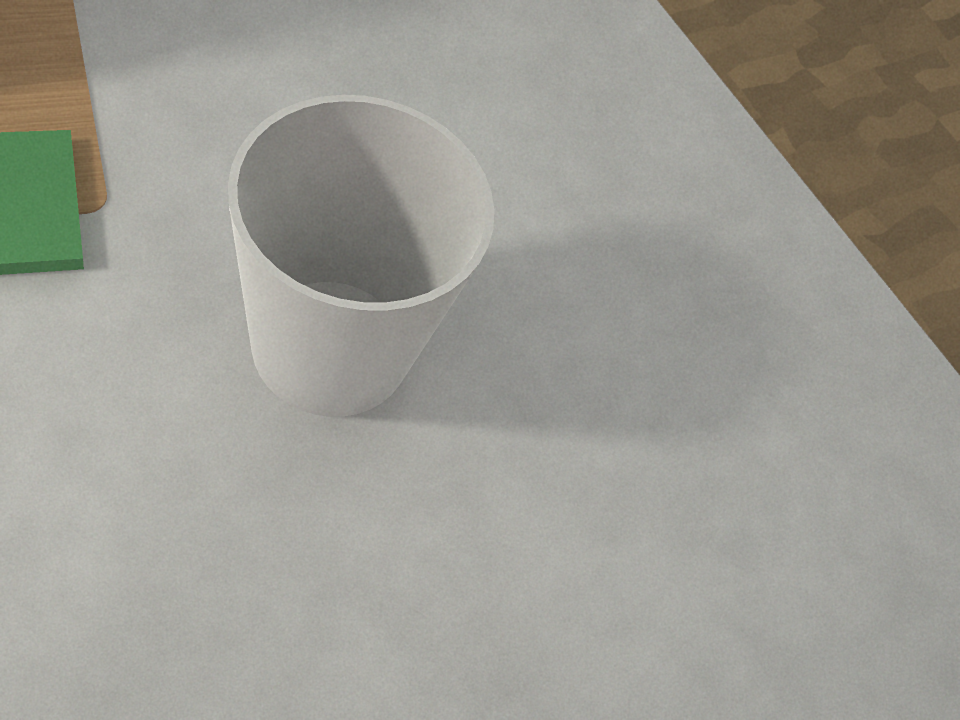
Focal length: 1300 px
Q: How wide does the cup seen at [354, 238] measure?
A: 8.6 cm
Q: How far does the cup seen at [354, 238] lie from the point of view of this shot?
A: 50.7 cm
